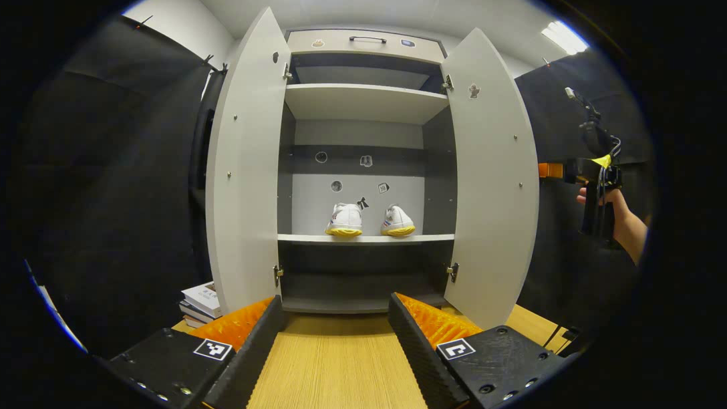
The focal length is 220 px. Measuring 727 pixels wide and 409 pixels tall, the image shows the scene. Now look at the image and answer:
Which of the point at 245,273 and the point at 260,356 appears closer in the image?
the point at 260,356

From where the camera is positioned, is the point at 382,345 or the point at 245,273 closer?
the point at 245,273

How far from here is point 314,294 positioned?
1.745 ft

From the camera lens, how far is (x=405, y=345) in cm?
10.2

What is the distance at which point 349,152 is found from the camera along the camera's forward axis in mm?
611

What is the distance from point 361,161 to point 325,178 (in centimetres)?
11.8

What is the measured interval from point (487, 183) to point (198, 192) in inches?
43.97

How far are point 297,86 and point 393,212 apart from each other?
0.398 m

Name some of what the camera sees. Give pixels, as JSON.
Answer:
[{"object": "table", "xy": [336, 377]}, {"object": "shoe cabinet", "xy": [363, 63]}]

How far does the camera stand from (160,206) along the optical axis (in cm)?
58.9

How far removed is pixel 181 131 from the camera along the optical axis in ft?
2.160

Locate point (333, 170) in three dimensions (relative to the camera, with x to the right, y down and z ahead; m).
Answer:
(-0.085, -0.111, 0.608)

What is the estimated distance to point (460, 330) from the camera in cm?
8.9

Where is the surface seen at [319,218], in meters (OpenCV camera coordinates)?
(-0.130, 0.046, 0.617)

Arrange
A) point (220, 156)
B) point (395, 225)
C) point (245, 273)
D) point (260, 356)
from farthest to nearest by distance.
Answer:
point (395, 225)
point (245, 273)
point (220, 156)
point (260, 356)

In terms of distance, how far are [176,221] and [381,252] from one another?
910mm

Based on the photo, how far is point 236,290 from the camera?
258mm

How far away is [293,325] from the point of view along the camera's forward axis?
566 millimetres
